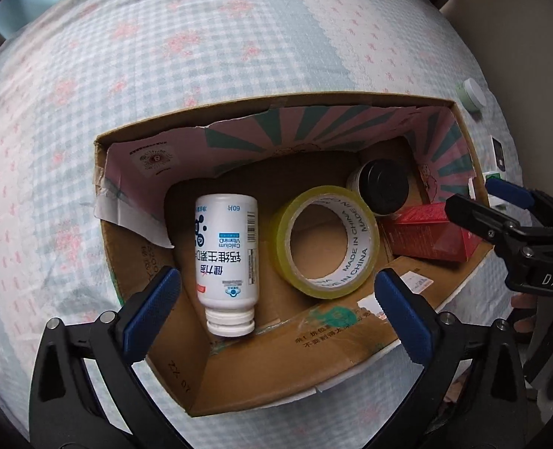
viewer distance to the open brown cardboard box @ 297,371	11.8 cm
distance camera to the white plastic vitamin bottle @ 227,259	14.6 cm
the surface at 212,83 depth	18.6 cm
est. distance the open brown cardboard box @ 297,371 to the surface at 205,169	15.4 cm
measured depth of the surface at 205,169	16.7 cm
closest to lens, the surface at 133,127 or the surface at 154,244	the surface at 133,127
